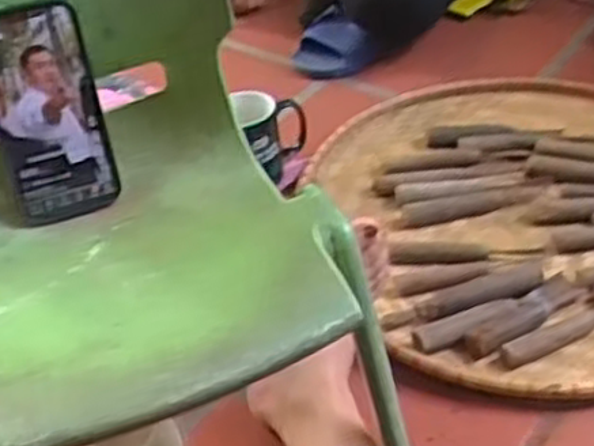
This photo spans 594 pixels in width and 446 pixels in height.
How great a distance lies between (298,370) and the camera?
815mm

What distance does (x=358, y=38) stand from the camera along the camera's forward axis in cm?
119.8

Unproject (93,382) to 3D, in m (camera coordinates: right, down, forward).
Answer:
(-0.126, 0.099, 0.599)

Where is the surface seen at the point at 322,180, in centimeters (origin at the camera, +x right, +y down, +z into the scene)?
(2.9, -4.8, 108.5)

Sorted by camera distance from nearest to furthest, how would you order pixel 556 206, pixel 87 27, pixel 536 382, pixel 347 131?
pixel 87 27 → pixel 536 382 → pixel 556 206 → pixel 347 131

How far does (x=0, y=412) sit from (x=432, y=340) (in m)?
0.429

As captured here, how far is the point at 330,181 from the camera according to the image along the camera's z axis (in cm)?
108.7

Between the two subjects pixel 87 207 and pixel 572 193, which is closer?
pixel 87 207

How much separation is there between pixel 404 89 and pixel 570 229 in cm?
30.5

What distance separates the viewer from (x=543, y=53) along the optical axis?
1.191m

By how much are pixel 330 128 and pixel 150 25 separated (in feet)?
1.379

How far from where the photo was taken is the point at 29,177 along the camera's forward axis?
73.4 centimetres

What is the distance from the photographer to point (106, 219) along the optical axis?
0.743m

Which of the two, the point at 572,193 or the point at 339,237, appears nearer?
the point at 339,237

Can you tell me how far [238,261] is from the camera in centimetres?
66.8

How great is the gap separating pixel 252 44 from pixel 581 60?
0.437 metres

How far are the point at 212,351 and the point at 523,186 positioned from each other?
0.538 metres

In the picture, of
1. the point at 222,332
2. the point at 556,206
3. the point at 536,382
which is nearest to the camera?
the point at 222,332

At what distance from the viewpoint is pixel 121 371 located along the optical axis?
0.604 meters

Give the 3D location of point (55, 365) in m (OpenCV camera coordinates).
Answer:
(-0.153, 0.090, 0.612)

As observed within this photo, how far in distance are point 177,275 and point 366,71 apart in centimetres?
62.1

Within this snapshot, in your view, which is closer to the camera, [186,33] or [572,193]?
[186,33]

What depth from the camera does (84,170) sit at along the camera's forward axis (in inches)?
29.31
